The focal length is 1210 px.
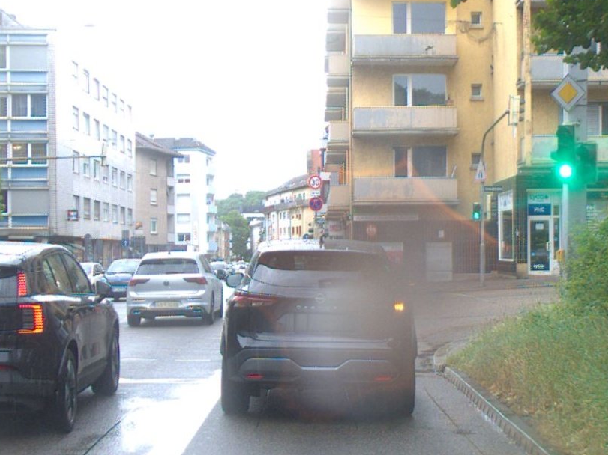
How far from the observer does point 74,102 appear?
80369 millimetres

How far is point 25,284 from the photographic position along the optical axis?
31.2 feet

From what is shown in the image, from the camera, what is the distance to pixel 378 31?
172 ft

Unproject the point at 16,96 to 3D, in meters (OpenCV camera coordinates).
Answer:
(-17.64, -7.70, 75.00)

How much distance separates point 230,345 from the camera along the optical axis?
10.5 metres

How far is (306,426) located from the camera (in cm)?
1043

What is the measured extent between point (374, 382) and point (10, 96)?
6738cm

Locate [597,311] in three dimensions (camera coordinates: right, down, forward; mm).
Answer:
(2940, 801, 12003)

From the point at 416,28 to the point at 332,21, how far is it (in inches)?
185

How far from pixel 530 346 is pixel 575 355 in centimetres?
77

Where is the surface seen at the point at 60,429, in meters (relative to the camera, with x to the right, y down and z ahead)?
(-1.91, 1.51, 9.54)

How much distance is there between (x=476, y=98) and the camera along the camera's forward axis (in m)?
52.4

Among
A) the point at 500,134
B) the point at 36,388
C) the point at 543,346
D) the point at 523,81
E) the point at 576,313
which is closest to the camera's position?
the point at 36,388

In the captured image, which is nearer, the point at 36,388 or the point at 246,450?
the point at 36,388

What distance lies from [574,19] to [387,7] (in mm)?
39700

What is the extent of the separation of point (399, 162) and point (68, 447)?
43936 millimetres

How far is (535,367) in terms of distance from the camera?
38.2ft

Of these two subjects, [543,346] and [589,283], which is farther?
[589,283]

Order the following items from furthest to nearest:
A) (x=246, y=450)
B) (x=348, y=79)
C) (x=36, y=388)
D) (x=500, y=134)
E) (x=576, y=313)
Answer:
(x=348, y=79)
(x=500, y=134)
(x=576, y=313)
(x=246, y=450)
(x=36, y=388)

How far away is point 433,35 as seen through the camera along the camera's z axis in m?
51.2

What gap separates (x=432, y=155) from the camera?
173 feet

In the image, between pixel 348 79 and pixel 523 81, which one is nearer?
pixel 523 81

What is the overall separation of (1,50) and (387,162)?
3271 cm
